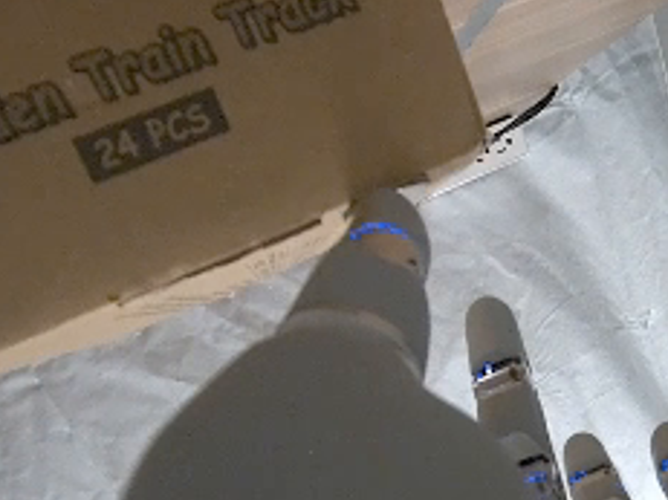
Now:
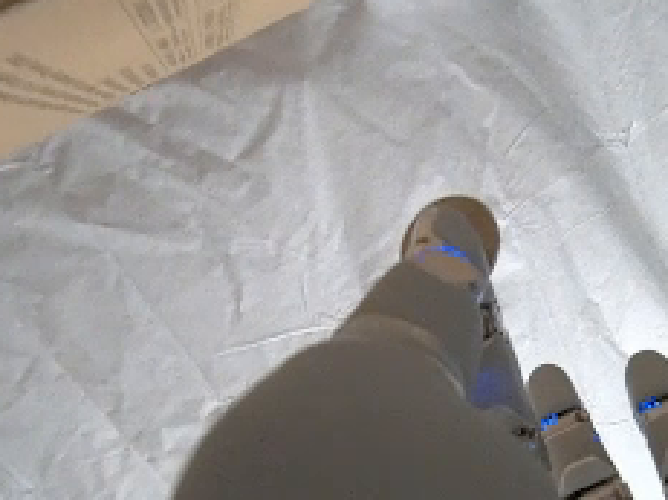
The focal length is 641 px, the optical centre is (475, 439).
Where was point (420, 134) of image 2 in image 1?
[459, 313]
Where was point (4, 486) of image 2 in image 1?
out of view
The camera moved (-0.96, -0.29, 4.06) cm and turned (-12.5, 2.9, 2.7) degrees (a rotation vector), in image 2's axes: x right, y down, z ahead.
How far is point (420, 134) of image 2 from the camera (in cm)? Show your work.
Same point in image 1: (459, 313)
Lens distortion: small, but non-square pixels can throw off triangulation
Depth ≈ 73.5 cm
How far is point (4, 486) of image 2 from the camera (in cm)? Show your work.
Same point in image 1: out of view, so can't triangulate
Depth ≈ 73.9 cm
